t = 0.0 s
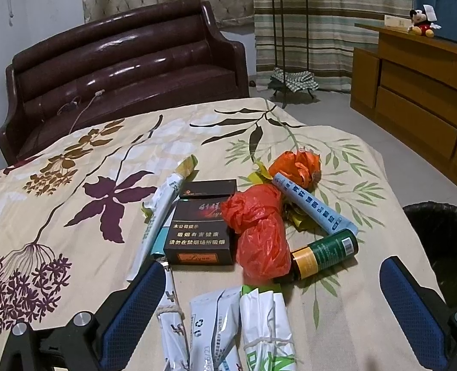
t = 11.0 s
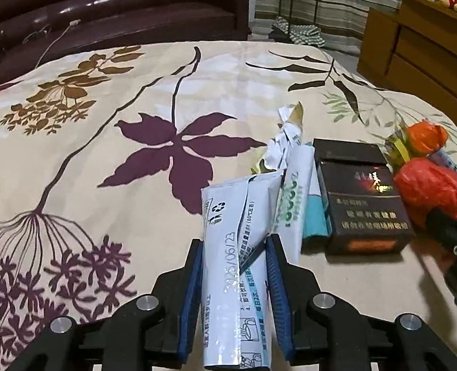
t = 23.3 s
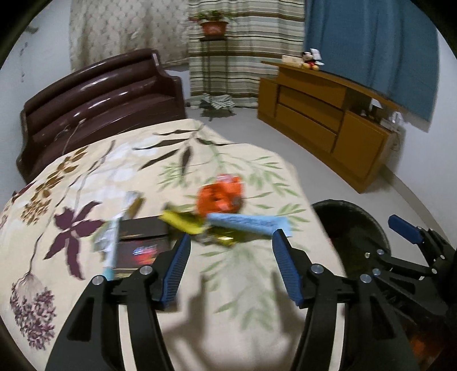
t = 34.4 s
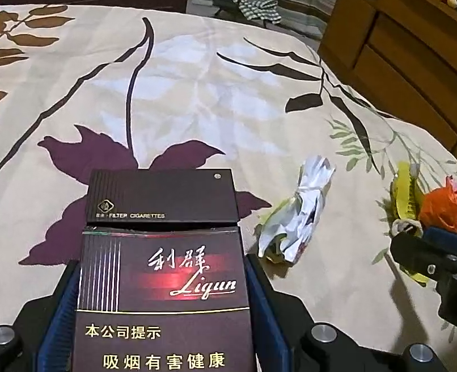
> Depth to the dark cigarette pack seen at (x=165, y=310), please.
99 mm
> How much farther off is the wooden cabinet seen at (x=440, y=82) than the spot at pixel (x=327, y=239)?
996 mm
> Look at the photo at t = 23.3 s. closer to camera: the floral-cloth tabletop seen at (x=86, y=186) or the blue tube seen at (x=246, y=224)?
the blue tube
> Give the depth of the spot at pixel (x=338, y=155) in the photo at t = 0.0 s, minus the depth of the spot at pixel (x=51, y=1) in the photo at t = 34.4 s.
-903 mm
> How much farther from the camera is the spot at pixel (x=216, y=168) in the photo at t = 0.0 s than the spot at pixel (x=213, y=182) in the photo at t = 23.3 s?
87 mm
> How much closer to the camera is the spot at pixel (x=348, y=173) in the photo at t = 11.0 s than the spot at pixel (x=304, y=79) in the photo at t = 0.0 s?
1706 mm
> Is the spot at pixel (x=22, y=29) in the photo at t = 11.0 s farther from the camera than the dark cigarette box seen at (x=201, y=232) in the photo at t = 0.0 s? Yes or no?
yes
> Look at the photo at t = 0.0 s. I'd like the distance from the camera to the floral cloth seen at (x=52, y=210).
304 mm
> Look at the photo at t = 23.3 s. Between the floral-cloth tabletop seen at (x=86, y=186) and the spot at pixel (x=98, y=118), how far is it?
1641 mm
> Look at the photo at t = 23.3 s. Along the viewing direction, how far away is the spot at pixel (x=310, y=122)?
1220 mm
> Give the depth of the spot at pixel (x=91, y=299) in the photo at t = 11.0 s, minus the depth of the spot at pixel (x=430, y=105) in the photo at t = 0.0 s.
-898 mm
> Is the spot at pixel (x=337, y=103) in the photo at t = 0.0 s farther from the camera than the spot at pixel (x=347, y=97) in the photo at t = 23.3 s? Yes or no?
yes
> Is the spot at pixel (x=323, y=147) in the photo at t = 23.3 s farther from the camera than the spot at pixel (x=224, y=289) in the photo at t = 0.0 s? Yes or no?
yes
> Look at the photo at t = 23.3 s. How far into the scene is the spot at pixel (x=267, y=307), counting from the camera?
124 mm
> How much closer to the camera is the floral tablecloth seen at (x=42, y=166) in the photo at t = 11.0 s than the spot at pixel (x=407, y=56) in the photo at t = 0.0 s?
850 mm
